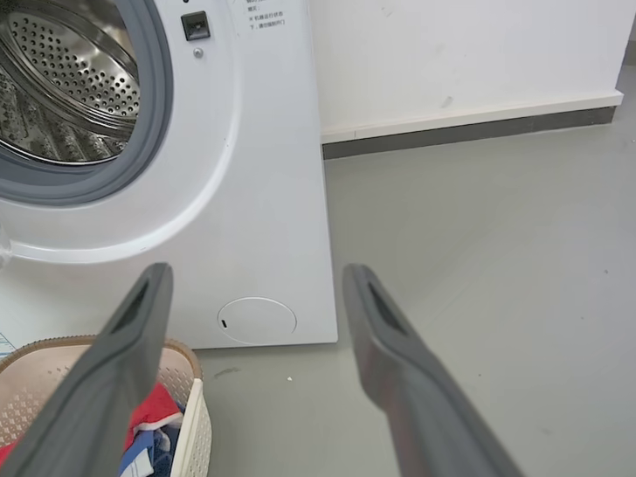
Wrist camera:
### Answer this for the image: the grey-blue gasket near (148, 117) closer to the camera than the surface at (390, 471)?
Yes.

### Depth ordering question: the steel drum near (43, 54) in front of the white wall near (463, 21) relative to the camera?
Yes.

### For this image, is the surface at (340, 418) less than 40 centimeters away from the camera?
No.

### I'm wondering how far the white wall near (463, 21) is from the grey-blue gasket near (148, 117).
About 766 millimeters.

